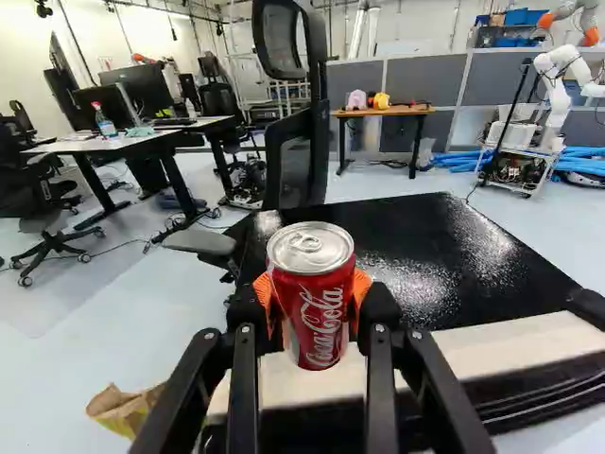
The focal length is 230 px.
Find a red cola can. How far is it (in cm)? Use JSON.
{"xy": [309, 254], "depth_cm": 13.9}
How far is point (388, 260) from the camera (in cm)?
36.9
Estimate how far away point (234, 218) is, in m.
2.14
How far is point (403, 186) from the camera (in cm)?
247.8
